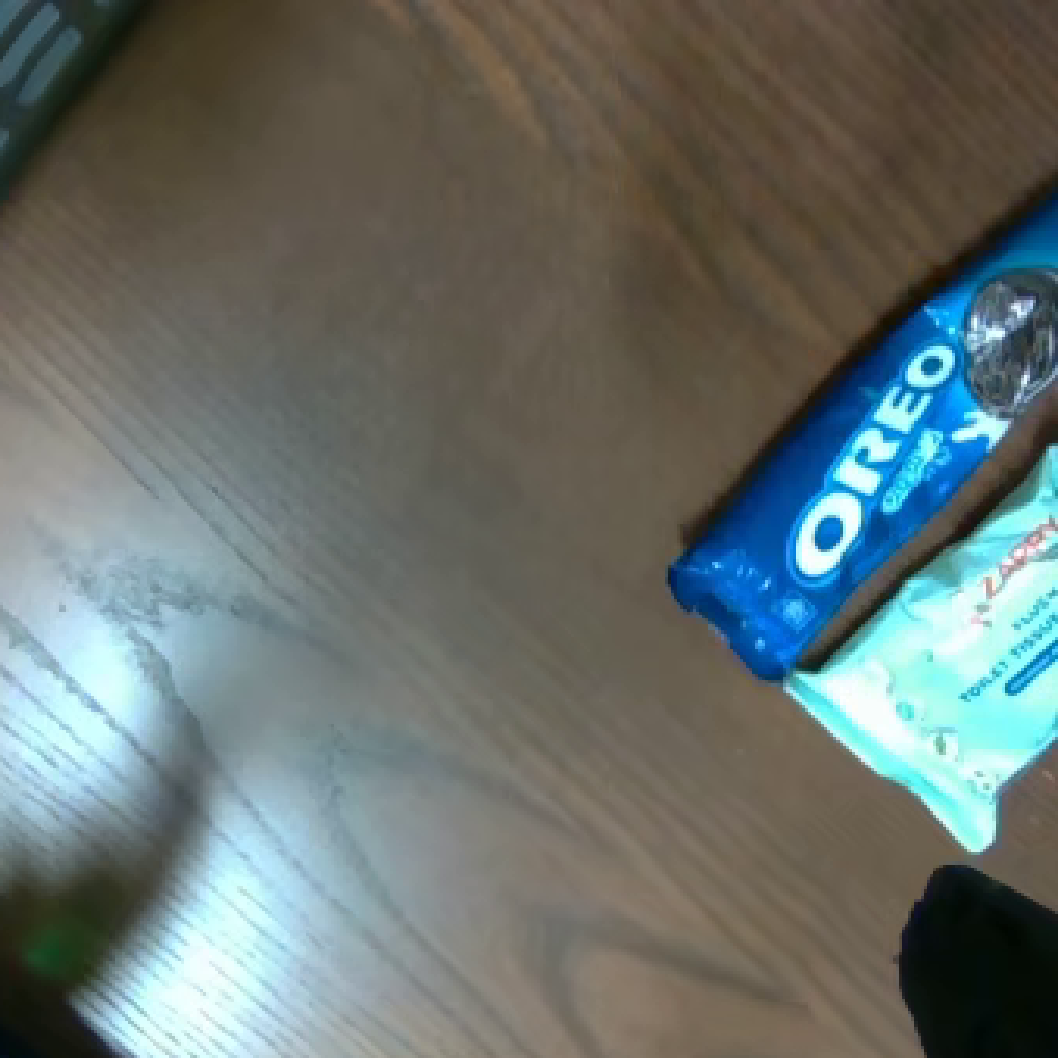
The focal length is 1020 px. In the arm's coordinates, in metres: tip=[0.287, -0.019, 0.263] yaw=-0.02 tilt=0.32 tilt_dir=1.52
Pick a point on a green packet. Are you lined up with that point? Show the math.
Green packet: pixel (1056, 603)
Where the gripper would land: (404, 554)
Error right in the picture ~ 0.209 m
Error up in the picture ~ -0.008 m
Picture right, in the arm's axes = (cos(yaw), sin(yaw)) = (cos(-0.02), sin(-0.02)) = (1.000, -0.020)
Picture up, in the arm's axes = (-sin(yaw), cos(yaw)) = (0.020, 1.000)
Move = error right * picture right + error up * picture up = 0.209 * (1.000, -0.020) + (-0.008) * (0.020, 1.000) = (0.209, -0.012) m
Target = tip + move = (0.287, -0.019) + (0.209, -0.012) = (0.496, -0.031) m
Distance to move = sqrt(0.209**2 + (-0.012)**2) = 0.209 m
Lined up (within 0.02 m)? 0.209 >= 0.02, so no
